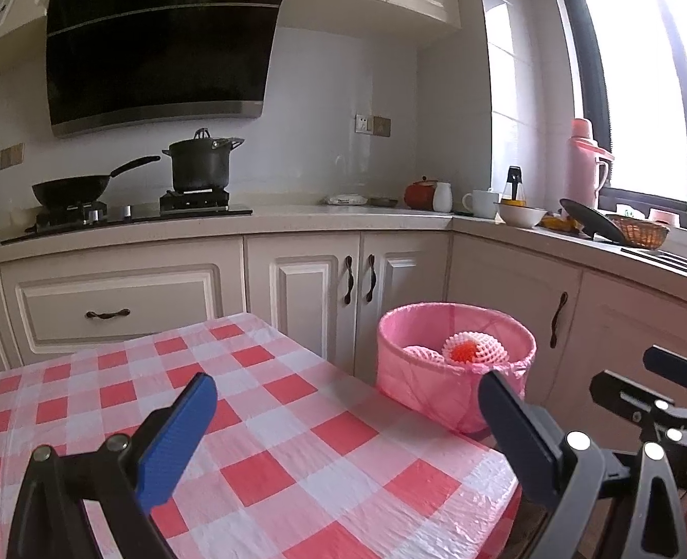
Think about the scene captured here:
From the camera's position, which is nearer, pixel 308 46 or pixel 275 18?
pixel 275 18

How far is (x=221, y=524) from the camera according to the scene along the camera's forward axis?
19.4cm

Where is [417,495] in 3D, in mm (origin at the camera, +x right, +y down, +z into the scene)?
(69, 201, 239)

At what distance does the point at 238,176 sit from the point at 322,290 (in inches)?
26.77

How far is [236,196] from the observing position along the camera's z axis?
3.946ft

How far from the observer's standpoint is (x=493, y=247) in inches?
29.86

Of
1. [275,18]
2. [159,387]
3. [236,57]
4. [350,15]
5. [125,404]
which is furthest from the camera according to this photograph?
[350,15]

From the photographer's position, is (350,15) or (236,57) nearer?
(236,57)

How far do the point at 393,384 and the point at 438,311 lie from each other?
8.03 inches

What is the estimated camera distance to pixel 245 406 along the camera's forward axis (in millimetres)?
363

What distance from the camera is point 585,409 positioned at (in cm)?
49.2

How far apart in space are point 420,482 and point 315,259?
0.61 metres

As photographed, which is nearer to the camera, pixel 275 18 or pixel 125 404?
pixel 125 404

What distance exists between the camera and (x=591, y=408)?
47.9cm

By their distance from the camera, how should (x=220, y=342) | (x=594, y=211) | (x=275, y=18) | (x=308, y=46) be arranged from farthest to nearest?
(x=308, y=46), (x=275, y=18), (x=594, y=211), (x=220, y=342)

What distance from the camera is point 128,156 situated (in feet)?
3.23

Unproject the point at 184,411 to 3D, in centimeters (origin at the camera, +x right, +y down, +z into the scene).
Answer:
(-5.2, 4.3, 8.8)

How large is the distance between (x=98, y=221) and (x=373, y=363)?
89.2 cm

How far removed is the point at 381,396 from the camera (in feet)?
1.31

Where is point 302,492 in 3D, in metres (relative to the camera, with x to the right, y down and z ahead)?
(-0.039, 0.195, 0.242)

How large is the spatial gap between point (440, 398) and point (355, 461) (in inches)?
4.78

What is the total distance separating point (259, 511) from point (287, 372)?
0.24 m

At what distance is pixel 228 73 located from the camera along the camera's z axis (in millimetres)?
909
